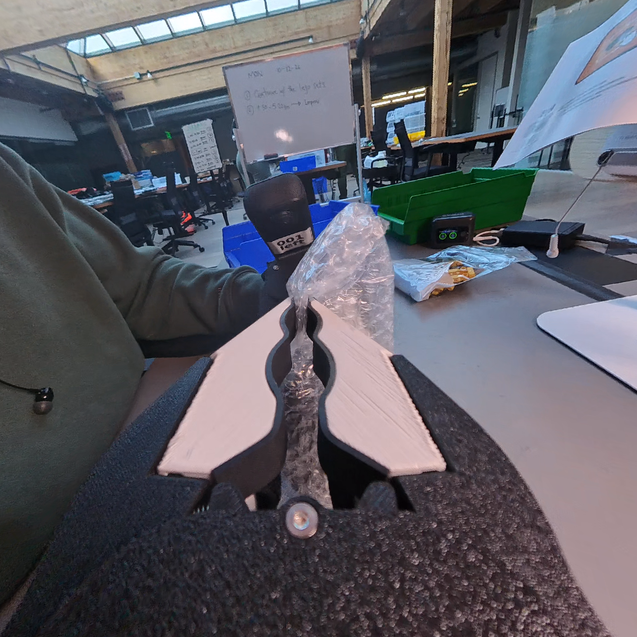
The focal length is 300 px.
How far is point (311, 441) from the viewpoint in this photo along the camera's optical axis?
0.15 meters

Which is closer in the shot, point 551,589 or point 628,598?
point 551,589

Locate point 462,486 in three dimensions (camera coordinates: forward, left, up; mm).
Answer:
(61, -29, -35)

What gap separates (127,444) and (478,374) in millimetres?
306

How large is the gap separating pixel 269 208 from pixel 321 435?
17.6 cm

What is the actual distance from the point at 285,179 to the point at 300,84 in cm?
256.0

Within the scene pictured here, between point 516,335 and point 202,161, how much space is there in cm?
255.9

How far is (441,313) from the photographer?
1.329ft

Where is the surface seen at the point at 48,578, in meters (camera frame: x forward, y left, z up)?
(0.044, 0.044, -0.042)

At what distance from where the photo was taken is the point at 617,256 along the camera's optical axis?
0.47m

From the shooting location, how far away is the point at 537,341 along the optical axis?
1.069ft

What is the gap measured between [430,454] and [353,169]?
11.391ft

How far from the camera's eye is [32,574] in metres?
0.19

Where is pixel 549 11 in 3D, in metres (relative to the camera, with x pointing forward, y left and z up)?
(4.502, -3.223, 4.290)

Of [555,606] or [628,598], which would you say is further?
[628,598]

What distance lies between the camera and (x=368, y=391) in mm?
83

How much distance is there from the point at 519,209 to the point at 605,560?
27.50 inches

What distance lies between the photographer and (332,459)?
0.07 meters

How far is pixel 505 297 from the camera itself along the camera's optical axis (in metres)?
0.42

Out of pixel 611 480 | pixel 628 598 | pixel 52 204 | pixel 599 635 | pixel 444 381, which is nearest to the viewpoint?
pixel 599 635

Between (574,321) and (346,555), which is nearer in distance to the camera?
(346,555)

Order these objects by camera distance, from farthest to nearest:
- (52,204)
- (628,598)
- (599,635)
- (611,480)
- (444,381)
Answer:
1. (52,204)
2. (444,381)
3. (611,480)
4. (628,598)
5. (599,635)

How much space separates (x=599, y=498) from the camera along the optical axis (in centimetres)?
18.7
